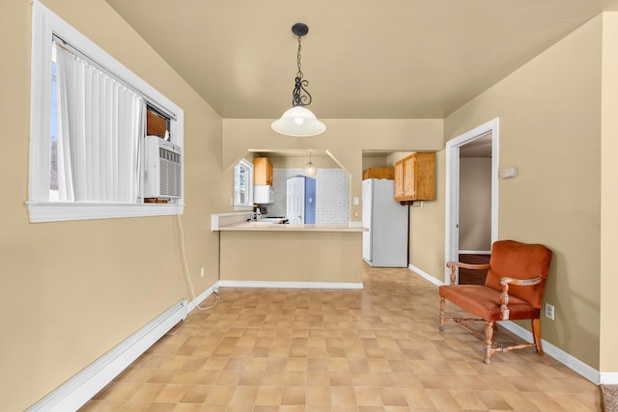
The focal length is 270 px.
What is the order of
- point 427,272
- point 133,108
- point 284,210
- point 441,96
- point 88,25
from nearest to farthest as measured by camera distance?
point 88,25
point 133,108
point 441,96
point 427,272
point 284,210

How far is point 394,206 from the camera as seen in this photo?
5.20 metres

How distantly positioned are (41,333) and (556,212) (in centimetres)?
342

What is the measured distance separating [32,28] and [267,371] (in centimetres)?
238

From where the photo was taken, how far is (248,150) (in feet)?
13.4

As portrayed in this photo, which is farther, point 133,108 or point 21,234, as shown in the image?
point 133,108

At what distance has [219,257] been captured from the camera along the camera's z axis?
13.2 feet

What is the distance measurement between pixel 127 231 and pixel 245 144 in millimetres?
2334

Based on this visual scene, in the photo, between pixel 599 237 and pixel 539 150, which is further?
pixel 539 150

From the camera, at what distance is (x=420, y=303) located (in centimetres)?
335

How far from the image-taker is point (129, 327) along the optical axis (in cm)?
206

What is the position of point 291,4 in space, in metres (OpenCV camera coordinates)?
(-0.11, -1.29, 1.75)

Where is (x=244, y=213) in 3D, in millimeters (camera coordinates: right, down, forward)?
(-1191, 143, 5098)

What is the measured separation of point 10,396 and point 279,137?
3.44m

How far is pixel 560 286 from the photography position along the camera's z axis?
211 centimetres

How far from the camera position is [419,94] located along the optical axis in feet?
10.2

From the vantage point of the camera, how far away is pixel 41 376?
138 cm

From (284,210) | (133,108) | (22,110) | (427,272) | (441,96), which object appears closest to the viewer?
(22,110)

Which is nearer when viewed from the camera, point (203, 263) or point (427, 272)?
point (203, 263)

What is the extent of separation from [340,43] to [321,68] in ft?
1.30

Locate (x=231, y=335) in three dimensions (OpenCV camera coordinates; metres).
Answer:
(-0.70, 1.17, 2.49)

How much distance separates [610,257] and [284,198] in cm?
568

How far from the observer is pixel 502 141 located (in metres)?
2.71
